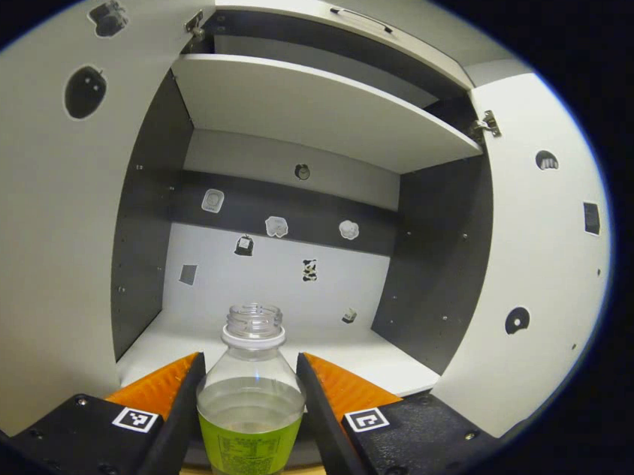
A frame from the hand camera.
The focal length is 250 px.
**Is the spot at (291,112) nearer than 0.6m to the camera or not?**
yes

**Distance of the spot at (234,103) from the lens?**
0.308m

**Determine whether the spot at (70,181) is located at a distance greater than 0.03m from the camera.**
yes

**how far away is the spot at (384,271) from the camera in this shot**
0.546m

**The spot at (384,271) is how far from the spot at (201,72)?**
0.553m

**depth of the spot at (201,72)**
0.215m

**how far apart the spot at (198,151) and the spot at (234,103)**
0.148m

